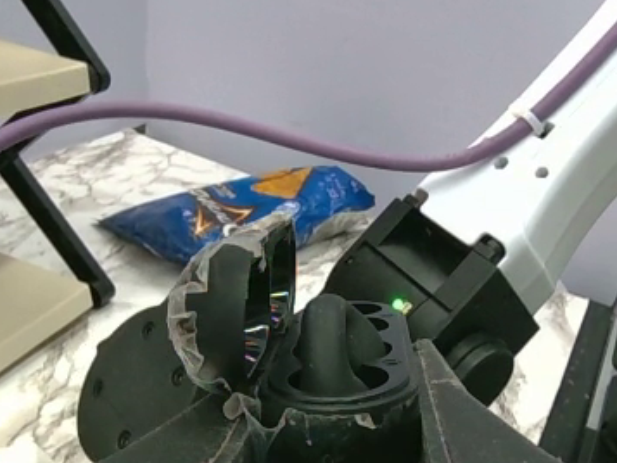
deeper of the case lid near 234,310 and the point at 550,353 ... the point at 550,353
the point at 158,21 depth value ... 102.1 cm
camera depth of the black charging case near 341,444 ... 8.8 cm
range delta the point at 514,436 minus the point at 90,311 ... -55.7 cm
